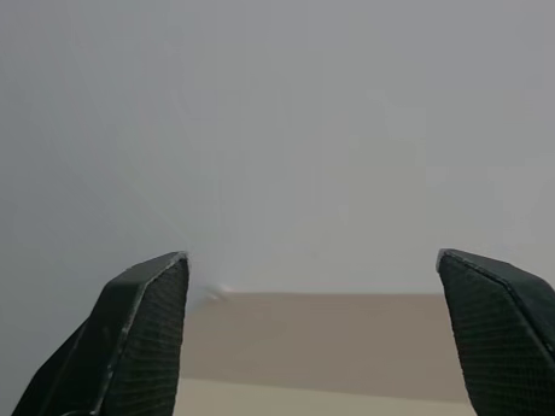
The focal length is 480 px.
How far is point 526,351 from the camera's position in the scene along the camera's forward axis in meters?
0.067

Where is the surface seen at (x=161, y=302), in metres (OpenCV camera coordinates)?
(-0.020, 0.016, 0.081)

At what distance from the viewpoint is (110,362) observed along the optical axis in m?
0.060

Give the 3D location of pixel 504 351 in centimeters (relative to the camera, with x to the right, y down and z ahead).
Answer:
(3.5, 2.2, 7.2)

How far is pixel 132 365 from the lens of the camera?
0.065 meters

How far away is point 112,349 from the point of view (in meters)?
0.062

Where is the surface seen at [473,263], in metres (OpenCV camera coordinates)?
(0.036, 0.010, 0.086)

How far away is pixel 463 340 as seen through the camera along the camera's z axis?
0.299 feet

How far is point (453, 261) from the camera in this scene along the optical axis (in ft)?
0.315

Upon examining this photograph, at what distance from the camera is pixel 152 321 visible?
0.246 ft

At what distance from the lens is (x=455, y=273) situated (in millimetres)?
95

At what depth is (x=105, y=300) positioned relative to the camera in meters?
0.072

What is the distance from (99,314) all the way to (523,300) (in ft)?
0.206
